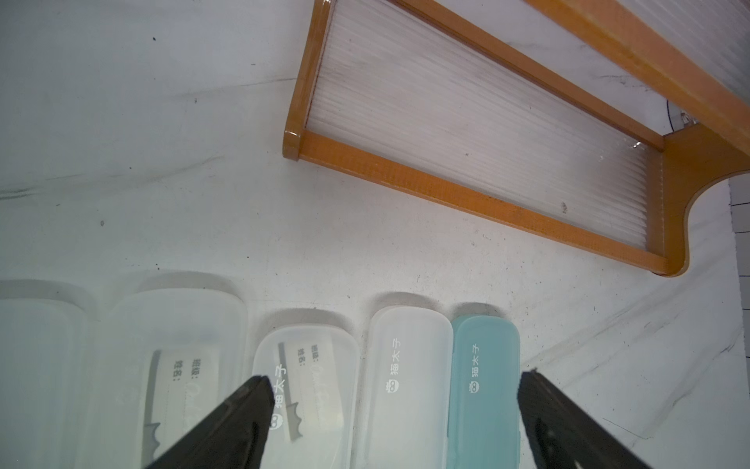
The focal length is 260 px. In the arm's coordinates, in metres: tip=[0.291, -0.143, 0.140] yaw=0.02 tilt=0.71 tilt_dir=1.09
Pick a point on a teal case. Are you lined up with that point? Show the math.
Teal case: at (485, 375)
Spot straight below the gripper: (328, 326)
Offset right in the image ≈ 0.142 m
Offset up in the image ≈ -0.049 m
Image right, in the arm's axes = (cos(yaw), sin(yaw)) = (cos(0.02), sin(0.02)) = (1.000, 0.020)
Image up, in the arm's axes = (-sin(yaw), cos(yaw)) = (-0.020, 1.000)
Move = offset right * image right + offset up * image up = 0.142 * (1.000, 0.020) + (-0.049) * (-0.020, 1.000) = (0.143, -0.046) m
Target = tip + move = (0.291, -0.143) + (0.143, -0.046) = (0.434, -0.189) m
Distance to move = sqrt(0.143^2 + (-0.046)^2) = 0.150 m
Lined up (within 0.02 m)? 0.150 >= 0.02, so no
